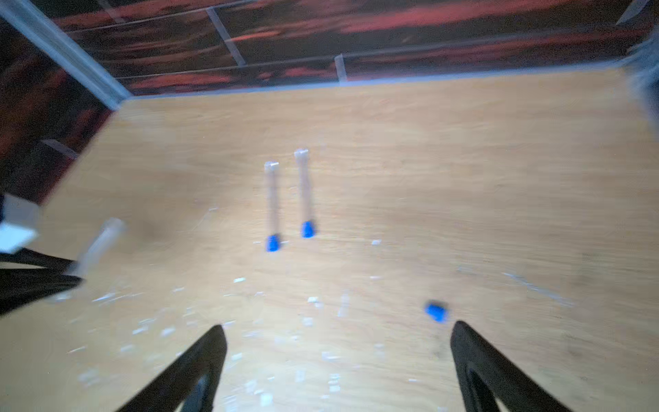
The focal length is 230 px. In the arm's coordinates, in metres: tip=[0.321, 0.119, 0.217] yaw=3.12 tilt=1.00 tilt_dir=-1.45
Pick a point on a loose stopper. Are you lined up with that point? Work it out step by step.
Loose stopper: at (436, 311)
Going straight down, the gripper lands at: (373, 342)
Error right in the image ≈ 0.073 m
Error up in the image ≈ 0.030 m
Image right, in the arm's axes = (cos(yaw), sin(yaw)) = (cos(3.12), sin(3.12)) = (-1.000, 0.022)
Image up, in the arm's axes = (-sin(yaw), cos(yaw)) = (-0.022, -1.000)
Move = error right × image right + error up × image up = 0.073 × (-1.000, 0.022) + 0.030 × (-0.022, -1.000) = (-0.074, -0.028) m
Target = tip + move = (0.321, 0.119) + (-0.074, -0.028) = (0.247, 0.091) m
Length of the move = √((-0.074)² + (-0.028)²) = 0.079 m
Lined up (within 0.02 m)? 0.079 ≥ 0.02, so no
